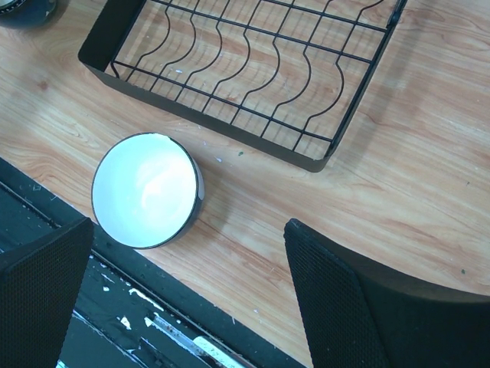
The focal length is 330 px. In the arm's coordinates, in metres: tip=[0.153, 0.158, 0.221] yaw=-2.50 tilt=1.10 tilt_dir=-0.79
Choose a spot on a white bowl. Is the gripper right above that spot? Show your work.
White bowl: pixel (148, 182)
Going straight down, the gripper lands at: (246, 242)
Error right in the picture ≈ -0.101 m
Error up in the picture ≈ 0.064 m
Picture right, in the arm's axes = (cos(yaw), sin(yaw)) = (cos(-2.50), sin(-2.50)) = (-0.801, -0.598)
Picture up, in the arm's axes = (-sin(yaw), cos(yaw)) = (0.598, -0.801)
Move = error right × picture right + error up × picture up = -0.101 × (-0.801, -0.598) + 0.064 × (0.598, -0.801) = (0.119, 0.009) m
Goal = tip + move = (0.153, 0.158) + (0.119, 0.009) = (0.272, 0.167) m
Length of the move = √(0.119² + 0.009²) = 0.119 m
Lined up (within 0.02 m)? 0.119 ≥ 0.02, so no
